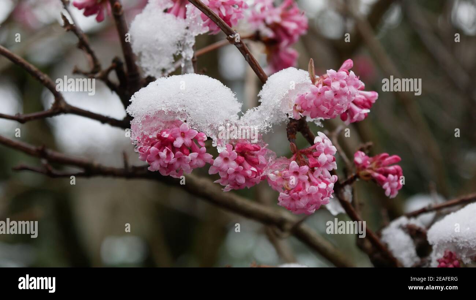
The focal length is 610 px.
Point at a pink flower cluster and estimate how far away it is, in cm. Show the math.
Position in the image: (335, 97)
Opposite edges: (294, 105), (374, 91)
Size in pixels = √((374 - 294)² + (105 - 91)²) = 81 px
True size ≈ 4.8 cm
Distance from the camera = focal length × true size / size in pixels = 610 × 4.8 / 81 = 36.1 cm
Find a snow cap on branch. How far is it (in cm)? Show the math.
Position in the image: (183, 105)
Opposite edges: (127, 109), (238, 102)
Size in pixels = √((238 - 127)² + (109 - 102)²) = 111 px
True size ≈ 6.8 cm
Distance from the camera = focal length × true size / size in pixels = 610 × 6.8 / 111 = 37.4 cm
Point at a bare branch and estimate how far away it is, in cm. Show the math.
Position in the image: (368, 230)
Opposite edges: (334, 186), (396, 266)
Size in pixels = √((396 - 334)² + (266 - 186)²) = 101 px
True size ≈ 7.2 cm
Distance from the camera = focal length × true size / size in pixels = 610 × 7.2 / 101 = 43.5 cm
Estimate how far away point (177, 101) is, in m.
0.363
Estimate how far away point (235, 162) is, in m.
0.355
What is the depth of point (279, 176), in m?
0.364
